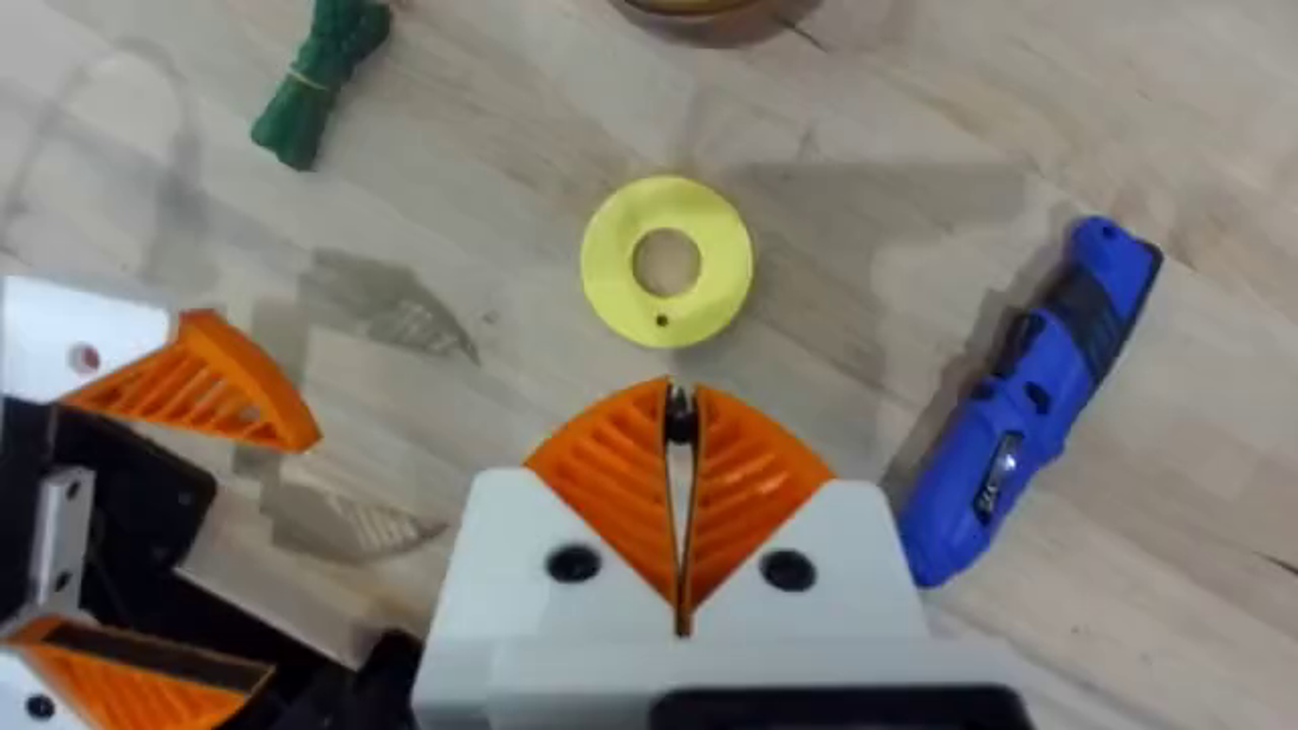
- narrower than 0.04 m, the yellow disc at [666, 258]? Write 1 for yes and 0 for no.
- 0
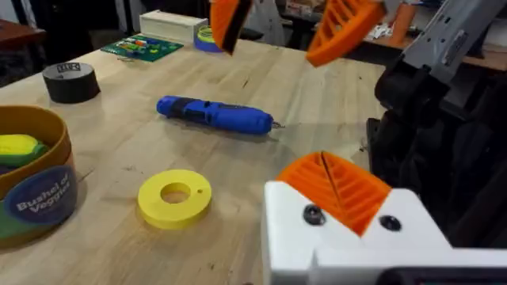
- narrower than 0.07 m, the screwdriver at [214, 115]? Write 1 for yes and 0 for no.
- 1
